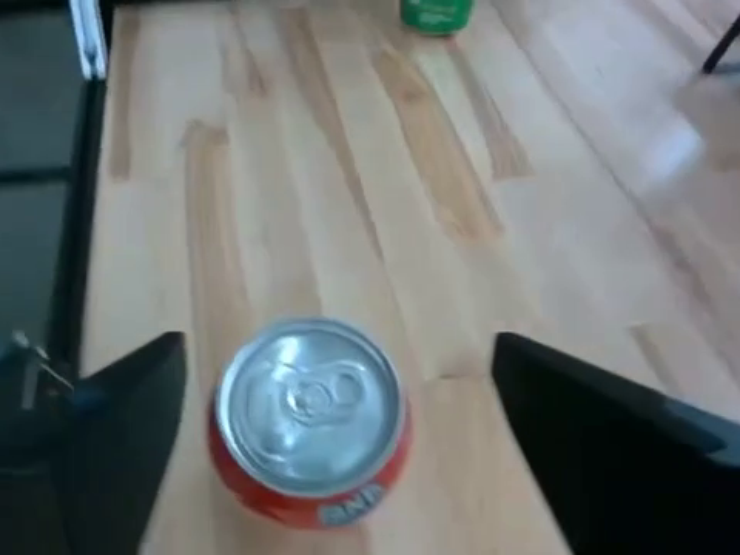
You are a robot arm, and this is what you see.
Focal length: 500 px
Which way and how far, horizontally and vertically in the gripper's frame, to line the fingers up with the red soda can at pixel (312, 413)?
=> left: 1 cm / down: 3 cm
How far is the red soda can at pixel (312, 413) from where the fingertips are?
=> 4 cm
